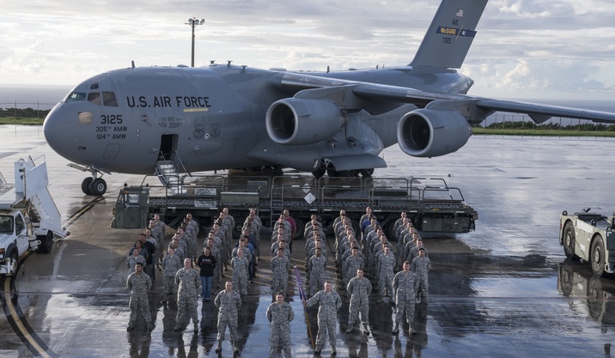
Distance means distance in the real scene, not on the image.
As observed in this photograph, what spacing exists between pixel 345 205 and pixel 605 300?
24.4 feet

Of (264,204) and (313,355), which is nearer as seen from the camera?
(313,355)

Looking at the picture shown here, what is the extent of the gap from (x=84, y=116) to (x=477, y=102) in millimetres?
11362

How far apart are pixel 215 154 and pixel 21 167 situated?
331 inches

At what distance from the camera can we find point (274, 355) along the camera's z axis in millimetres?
12062

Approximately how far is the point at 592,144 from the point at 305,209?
124 feet

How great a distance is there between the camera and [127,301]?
15.3m

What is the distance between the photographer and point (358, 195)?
22.1 m

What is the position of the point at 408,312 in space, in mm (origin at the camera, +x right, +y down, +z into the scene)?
(1639, 2161, 13781)

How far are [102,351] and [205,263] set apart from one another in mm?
3298

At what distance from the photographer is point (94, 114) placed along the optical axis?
78.0 ft

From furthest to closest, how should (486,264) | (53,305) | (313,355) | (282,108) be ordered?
1. (282,108)
2. (486,264)
3. (53,305)
4. (313,355)

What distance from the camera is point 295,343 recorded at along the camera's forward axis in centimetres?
1306

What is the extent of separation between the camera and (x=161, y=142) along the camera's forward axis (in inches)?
982

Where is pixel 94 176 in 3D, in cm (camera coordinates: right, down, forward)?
(-676, -8, 2705)

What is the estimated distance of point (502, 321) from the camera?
14391 millimetres

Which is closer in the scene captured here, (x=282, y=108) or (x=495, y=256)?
(x=495, y=256)

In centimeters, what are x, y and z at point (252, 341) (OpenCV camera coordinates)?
(-86, 252, 1317)

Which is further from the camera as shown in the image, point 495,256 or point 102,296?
point 495,256

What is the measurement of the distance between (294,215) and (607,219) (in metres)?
7.59

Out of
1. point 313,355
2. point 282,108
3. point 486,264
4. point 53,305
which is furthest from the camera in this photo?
point 282,108

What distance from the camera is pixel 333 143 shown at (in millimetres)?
27929

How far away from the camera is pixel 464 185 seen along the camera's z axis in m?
33.0
